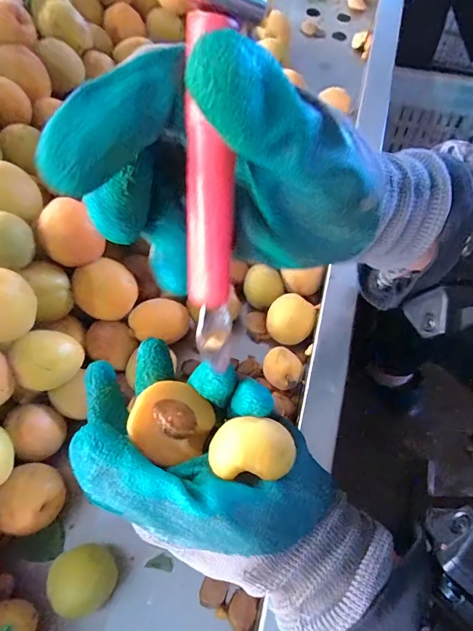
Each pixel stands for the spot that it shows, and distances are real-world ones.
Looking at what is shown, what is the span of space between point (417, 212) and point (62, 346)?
9.42 inches

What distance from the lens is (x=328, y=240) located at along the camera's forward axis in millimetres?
195

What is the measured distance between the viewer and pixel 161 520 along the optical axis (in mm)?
166

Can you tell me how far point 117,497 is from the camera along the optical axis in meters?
0.173

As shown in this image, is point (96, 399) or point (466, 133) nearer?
point (96, 399)

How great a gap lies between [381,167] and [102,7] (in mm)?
473

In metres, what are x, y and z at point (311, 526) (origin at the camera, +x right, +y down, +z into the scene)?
(0.034, 0.095, 0.167)

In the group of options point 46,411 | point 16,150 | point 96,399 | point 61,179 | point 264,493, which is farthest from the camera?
point 16,150

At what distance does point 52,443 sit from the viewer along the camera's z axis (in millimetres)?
301

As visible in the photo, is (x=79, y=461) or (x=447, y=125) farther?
(x=447, y=125)

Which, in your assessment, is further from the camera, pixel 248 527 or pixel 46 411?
pixel 46 411

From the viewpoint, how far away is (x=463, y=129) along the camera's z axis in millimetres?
754

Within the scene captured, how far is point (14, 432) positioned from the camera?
288 millimetres

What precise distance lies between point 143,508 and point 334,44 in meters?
0.569

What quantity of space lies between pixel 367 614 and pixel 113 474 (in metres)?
0.125

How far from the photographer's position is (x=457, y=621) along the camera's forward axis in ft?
0.537

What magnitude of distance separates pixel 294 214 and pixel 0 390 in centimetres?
21.7

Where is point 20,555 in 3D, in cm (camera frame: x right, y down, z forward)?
(-14.7, 16.9, 28.2)

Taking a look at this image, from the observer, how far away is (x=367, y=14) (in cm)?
54.7

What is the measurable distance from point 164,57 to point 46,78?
332 millimetres

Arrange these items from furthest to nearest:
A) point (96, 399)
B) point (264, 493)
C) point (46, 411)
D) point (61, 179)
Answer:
1. point (46, 411)
2. point (96, 399)
3. point (264, 493)
4. point (61, 179)

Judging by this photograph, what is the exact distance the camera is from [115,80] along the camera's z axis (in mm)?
143

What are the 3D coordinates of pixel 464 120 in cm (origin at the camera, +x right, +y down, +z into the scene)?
(41.5, -33.7, 74.0)
